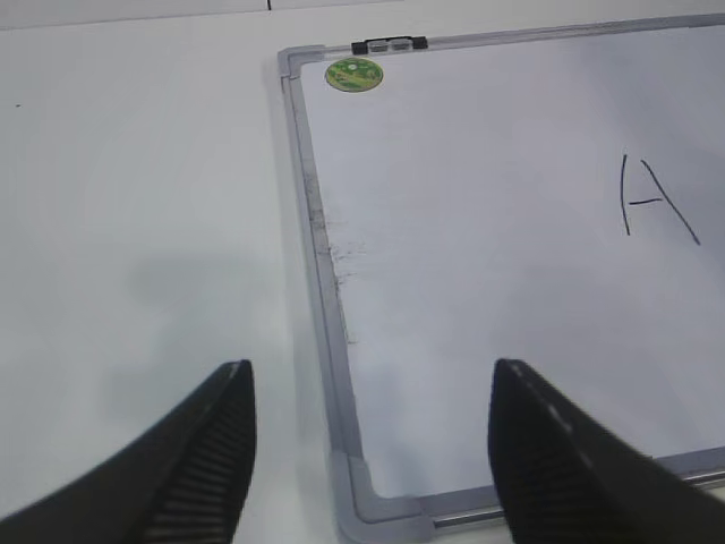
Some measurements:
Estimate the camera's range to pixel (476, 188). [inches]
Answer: approx. 17.0 inches
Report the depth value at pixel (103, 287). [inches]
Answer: approx. 14.7 inches
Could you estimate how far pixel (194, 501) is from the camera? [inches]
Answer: approx. 3.3 inches
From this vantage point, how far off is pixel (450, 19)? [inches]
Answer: approx. 23.3 inches
